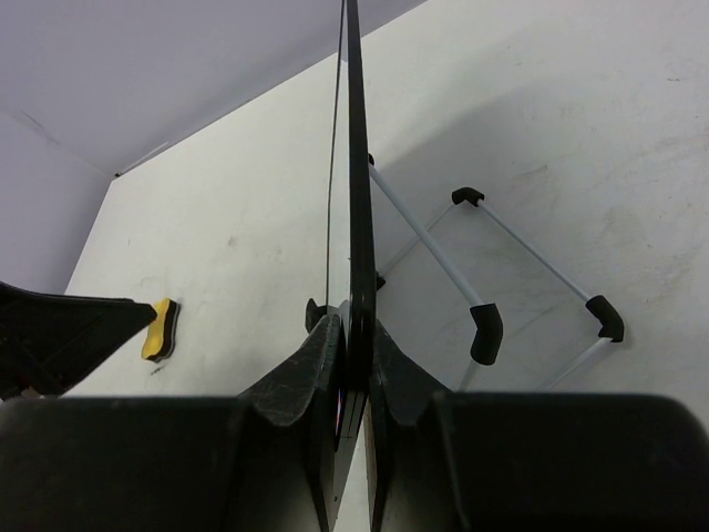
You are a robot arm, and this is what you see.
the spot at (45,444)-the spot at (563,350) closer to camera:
The spot at (45,444)
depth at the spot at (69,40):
65.9cm
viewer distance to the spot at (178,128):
81.8cm
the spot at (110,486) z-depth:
3.0cm
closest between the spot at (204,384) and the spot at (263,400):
The spot at (263,400)
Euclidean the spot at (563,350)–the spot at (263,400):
22.5cm
